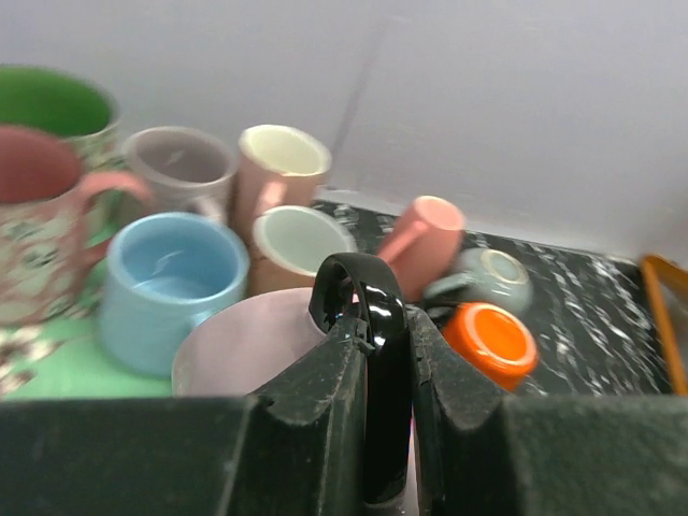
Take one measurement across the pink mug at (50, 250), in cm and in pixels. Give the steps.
Actual size: about 13.0 cm
Edges: (50, 135), (50, 316)
Size in pixels = 316 - 135 = 181 px
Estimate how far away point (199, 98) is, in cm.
51.6
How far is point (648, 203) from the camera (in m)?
0.787
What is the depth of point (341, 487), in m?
0.067
